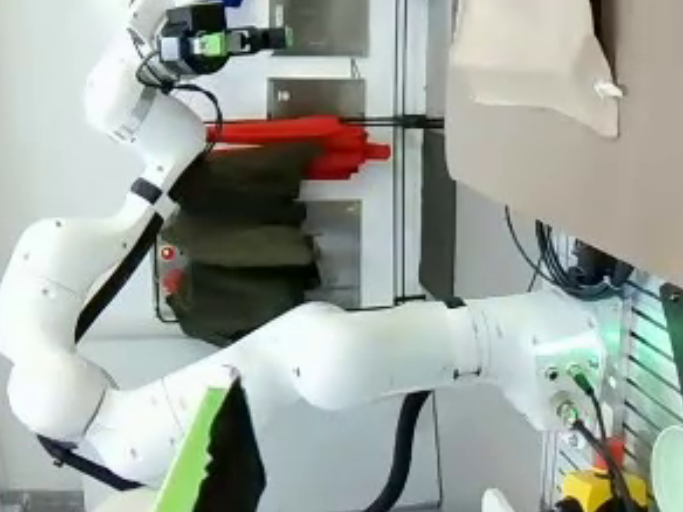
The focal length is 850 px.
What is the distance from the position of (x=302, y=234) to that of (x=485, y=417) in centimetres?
126.7

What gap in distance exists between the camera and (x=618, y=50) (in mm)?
653

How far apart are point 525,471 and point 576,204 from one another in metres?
2.766

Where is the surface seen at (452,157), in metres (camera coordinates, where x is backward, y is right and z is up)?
(-1.142, 0.150, 0.133)

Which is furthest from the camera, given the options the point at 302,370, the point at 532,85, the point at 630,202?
the point at 302,370

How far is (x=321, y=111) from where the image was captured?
164.91 inches

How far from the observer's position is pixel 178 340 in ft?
14.519

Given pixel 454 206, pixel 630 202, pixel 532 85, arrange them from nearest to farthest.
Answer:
pixel 630 202
pixel 532 85
pixel 454 206

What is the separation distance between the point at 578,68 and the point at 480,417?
329.1cm

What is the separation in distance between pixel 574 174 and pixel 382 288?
3678mm

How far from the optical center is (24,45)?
398.4cm

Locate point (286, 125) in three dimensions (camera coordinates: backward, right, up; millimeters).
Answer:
(-4094, -273, 630)

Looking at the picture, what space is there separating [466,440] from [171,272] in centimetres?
167.0

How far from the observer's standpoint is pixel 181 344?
14.531ft

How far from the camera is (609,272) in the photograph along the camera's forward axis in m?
0.968

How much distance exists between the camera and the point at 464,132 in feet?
3.574

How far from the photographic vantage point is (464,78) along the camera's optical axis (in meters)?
1.071

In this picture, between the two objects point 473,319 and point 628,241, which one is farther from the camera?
point 473,319

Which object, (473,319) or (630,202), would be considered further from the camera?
(473,319)

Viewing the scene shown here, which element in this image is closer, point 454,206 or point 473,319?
point 473,319

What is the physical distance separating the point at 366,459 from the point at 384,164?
1626 mm

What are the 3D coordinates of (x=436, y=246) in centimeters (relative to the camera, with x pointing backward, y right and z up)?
(-425.8, 47.4, 4.5)

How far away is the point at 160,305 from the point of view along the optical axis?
4338mm
